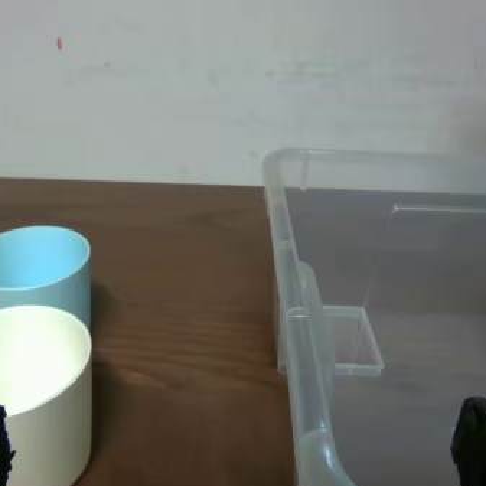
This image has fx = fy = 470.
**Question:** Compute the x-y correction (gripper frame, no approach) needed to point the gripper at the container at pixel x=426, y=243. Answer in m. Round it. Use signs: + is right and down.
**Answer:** [0.15, 0.07]

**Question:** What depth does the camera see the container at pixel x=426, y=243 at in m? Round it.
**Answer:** 0.35

